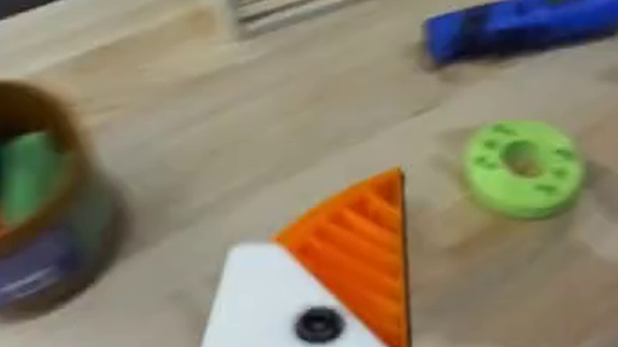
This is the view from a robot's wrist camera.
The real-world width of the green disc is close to 8.9 cm.
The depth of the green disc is 52.7 cm.
